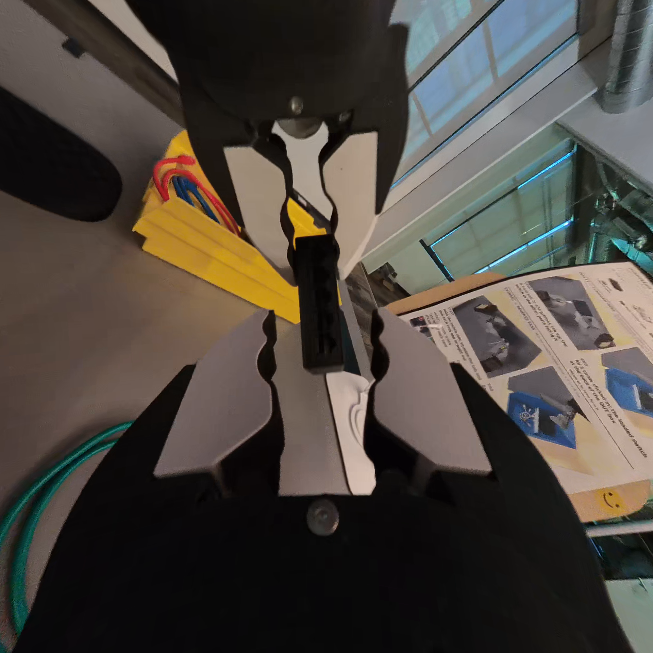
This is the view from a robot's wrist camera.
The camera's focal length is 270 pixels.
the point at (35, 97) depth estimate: 33 centimeters
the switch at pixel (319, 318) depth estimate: 16 centimeters
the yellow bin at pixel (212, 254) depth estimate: 35 centimeters
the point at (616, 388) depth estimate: 34 centimeters
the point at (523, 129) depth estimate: 271 centimeters
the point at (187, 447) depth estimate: 7 centimeters
